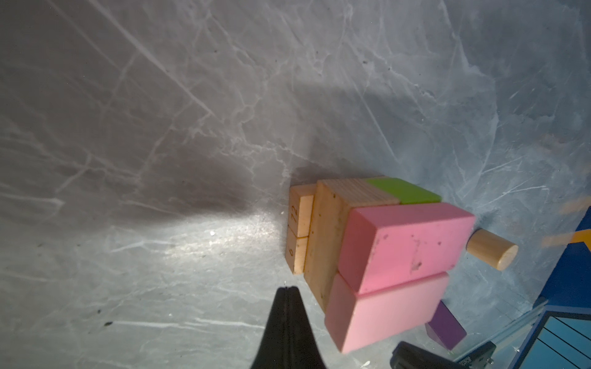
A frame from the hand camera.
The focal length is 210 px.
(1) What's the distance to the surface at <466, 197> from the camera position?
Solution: 20.0 centimeters
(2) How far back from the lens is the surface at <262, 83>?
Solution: 9.9 centimeters
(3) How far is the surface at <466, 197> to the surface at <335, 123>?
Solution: 17.2 centimeters
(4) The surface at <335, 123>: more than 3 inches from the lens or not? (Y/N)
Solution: Y
